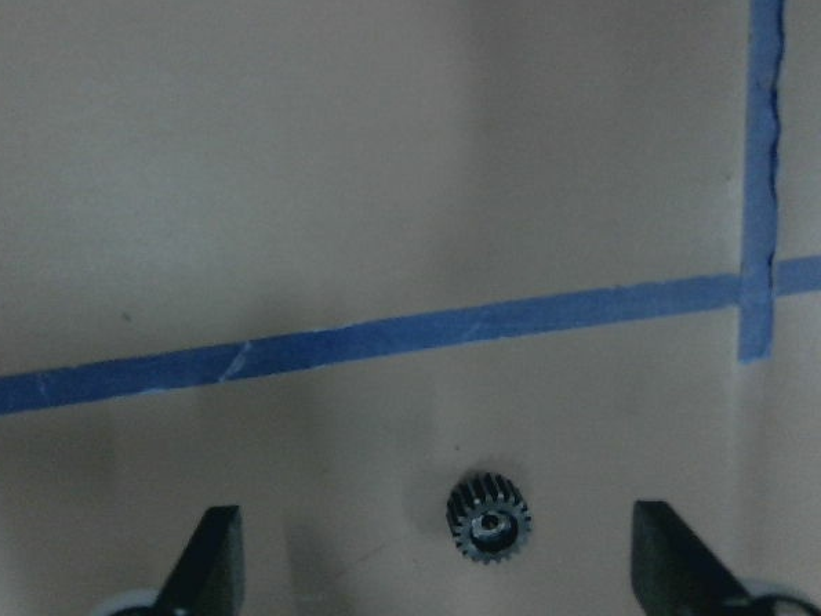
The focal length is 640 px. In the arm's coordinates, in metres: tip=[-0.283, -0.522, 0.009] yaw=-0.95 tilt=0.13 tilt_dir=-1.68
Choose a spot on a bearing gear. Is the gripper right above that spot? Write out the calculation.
Bearing gear: at (489, 518)
Where the gripper would land: (422, 483)
Error right in the picture ≈ 0.019 m
Error up in the picture ≈ -0.011 m
Picture right, in the arm's axes = (cos(yaw), sin(yaw)) = (cos(-0.95), sin(-0.95)) = (0.582, -0.813)
Picture up, in the arm's axes = (-sin(yaw), cos(yaw)) = (0.813, 0.582)
Move = error right · picture right + error up · picture up = 0.019 · (0.582, -0.813) + (-0.011) · (0.813, 0.582) = (0.002, -0.022) m
Goal = tip + move = (-0.283, -0.522) + (0.002, -0.022) = (-0.281, -0.544) m
Length of the move = √(0.002² + (-0.022)²) = 0.022 m
Lined up (within 0.02 m)? 0.022 ≥ 0.02, so no
